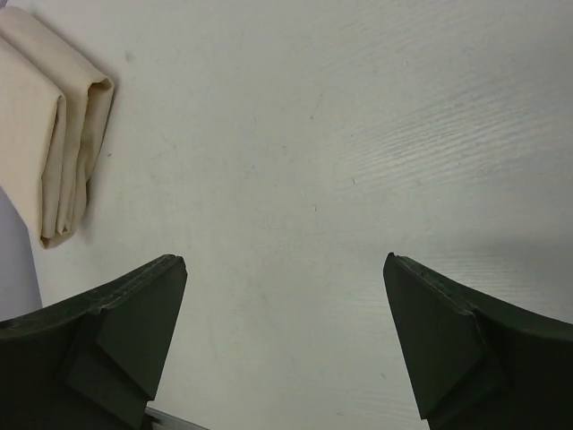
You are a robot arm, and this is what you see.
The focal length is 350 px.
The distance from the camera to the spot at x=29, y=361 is 6cm.
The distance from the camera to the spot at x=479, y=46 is 19cm.
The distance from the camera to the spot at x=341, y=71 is 24cm.
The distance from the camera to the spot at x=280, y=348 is 31cm.
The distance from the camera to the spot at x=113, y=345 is 9cm.
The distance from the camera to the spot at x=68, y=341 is 7cm.
